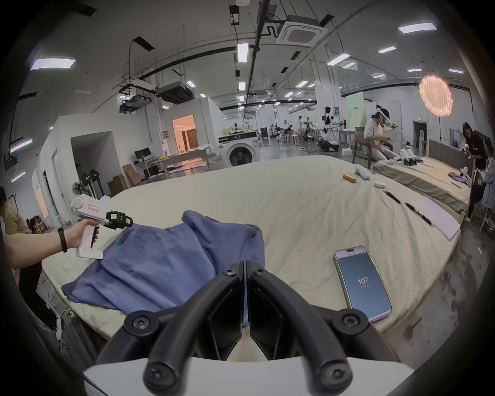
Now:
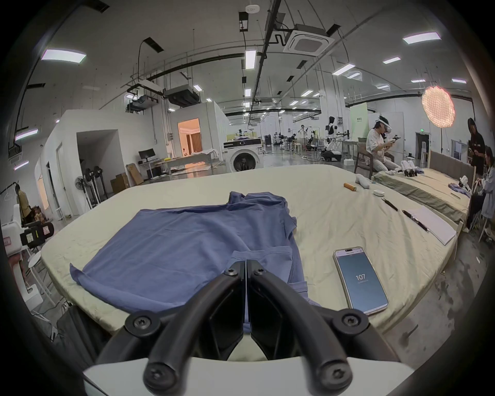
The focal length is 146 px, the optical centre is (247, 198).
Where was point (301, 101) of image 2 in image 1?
[296, 92]
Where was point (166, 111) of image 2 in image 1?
[160, 109]
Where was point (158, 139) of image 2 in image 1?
[153, 138]
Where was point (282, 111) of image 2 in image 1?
[278, 103]
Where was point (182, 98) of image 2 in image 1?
[175, 95]
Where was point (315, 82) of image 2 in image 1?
[309, 73]
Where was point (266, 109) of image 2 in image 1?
[261, 102]
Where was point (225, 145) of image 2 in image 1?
[220, 139]
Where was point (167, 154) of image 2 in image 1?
[163, 152]
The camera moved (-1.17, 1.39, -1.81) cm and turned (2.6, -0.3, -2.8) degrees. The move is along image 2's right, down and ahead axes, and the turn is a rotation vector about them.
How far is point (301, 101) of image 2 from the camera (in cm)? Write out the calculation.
Same point in image 1: (296, 92)
Lens distortion: too large to triangulate
Estimated depth ≈ 712.5 cm
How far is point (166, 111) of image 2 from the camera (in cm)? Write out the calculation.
Same point in image 1: (160, 109)
Lens distortion: too large to triangulate
Estimated depth ≈ 562.0 cm
